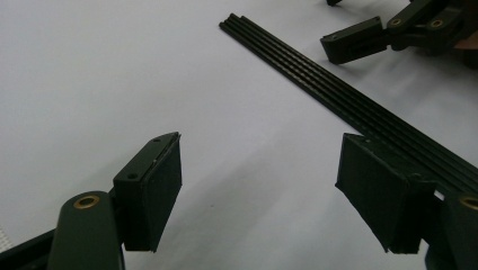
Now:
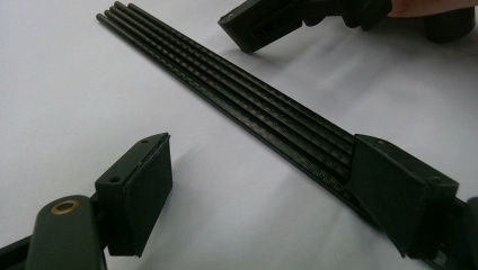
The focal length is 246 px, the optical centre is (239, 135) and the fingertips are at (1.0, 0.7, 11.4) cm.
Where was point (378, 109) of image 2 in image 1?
[431, 114]
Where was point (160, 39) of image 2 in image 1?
[270, 46]
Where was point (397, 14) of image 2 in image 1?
[459, 46]
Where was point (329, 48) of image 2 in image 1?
[392, 66]
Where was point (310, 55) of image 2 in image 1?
[379, 70]
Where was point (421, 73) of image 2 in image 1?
[460, 91]
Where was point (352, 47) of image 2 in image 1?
[409, 67]
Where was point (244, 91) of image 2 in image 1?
[337, 91]
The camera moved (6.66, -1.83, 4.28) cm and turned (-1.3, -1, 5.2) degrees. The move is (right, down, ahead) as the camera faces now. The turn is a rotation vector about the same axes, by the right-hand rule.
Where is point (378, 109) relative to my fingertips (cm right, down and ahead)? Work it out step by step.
Same point in image 1: (431, 114)
Lens distortion: small
Corrected for the turn = (431, 114) rotated by (1.3, 1, -5.2) degrees = (436, 90)
Parallax in x = 436 - 378 = 58 px
Pixels from centre = 436 - 239 = 197 px
Depth = (focal length * move right - pixels from centre * move ahead) / parallax = (246 * 6.66 - 197 * 4.28) / 58 = (1638.36 - 843.16) / 58 = 795.2 / 58 = 13.7 cm
Right of the camera = (x - centre x) * depth / focal length = (378 - 239) * 13.7 / 246 = 7.7 cm
Down from the camera = (y - centre y) * depth / focal length = (109 - 135) * 13.7 / 246 = -1.4 cm
From the fingertips = (right, down, depth) - fingertips = (7.7, -1.4, 13.7) - (1.0, 0.7, 11.4) = (6.7, -2.1, 2.3) cm
Between the fingers? no
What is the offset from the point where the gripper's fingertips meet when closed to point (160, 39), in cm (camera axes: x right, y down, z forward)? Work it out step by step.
Same point in image 1: (270, 46)
Lens distortion: small
Corrected for the turn = (270, 46) rotated by (1.3, 1, -5.2) degrees = (266, 37)
Parallax in x = 266 - 160 = 106 px
Pixels from centre = 266 - 239 = 27 px
Depth = (focal length * move right - pixels from centre * move ahead) / parallax = (246 * 6.66 - 27 * 4.28) / 106 = (1638.36 - 115.56) / 106 = 1522.8 / 106 = 14.4 cm
Right of the camera = (x - centre x) * depth / focal length = (160 - 239) * 14.4 / 246 = -4.6 cm
Down from the camera = (y - centre y) * depth / focal length = (39 - 135) * 14.4 / 246 = -5.6 cm
From the fingertips = (right, down, depth) - fingertips = (-4.6, -5.6, 14.4) - (1.0, 0.7, 11.4) = (-5.6, -6.3, 3.0) cm
Between the fingers? no
